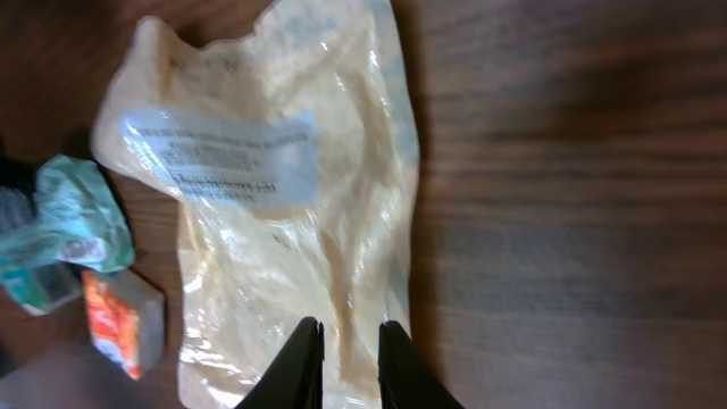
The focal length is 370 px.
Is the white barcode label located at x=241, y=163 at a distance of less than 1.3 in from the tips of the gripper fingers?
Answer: no
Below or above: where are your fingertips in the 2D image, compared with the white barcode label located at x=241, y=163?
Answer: The fingertips appear below the white barcode label located at x=241, y=163 in the 2D image.
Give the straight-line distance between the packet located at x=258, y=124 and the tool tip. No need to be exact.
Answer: I'd put it at 8 cm.
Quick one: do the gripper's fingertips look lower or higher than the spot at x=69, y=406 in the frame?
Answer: The gripper's fingertips are higher in the frame.
